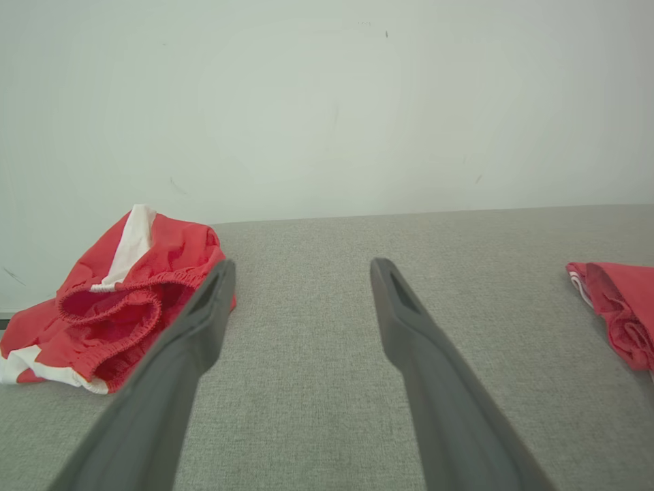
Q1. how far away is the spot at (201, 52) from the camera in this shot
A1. 54.1 cm

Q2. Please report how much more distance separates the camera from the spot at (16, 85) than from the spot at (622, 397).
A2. 32.9 cm

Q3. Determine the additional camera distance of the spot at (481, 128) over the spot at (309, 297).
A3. 30.0 cm

